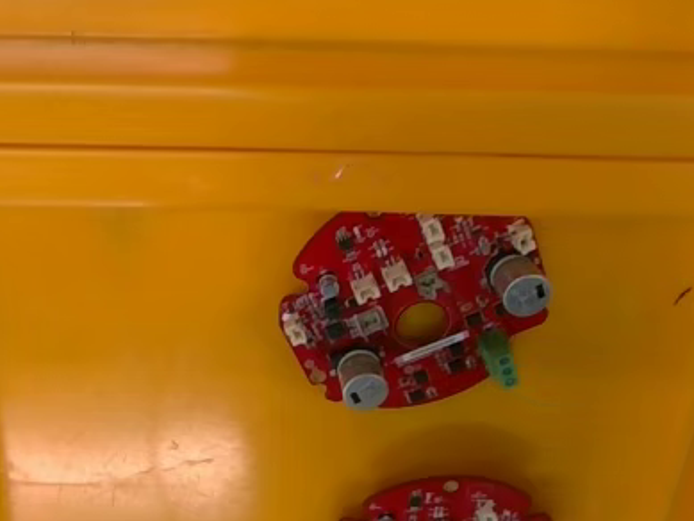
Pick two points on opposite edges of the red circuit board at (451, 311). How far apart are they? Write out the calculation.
Physical size: about 9.5 cm
Edge pixels: (280, 308), (546, 314)
Size in pixels = sqrt((546 - 280)^2 + (314 - 308)^2) = 266 px
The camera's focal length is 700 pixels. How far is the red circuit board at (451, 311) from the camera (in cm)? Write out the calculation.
Depth = focal length * physical size / size in pixels = 700 * 9.5 / 266 = 25.0 cm
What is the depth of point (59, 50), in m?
0.220
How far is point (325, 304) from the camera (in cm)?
24.1
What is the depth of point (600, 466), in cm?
28.2
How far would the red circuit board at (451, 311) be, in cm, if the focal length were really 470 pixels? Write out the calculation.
Depth = focal length * physical size / size in pixels = 470 * 9.5 / 266 = 16.8 cm
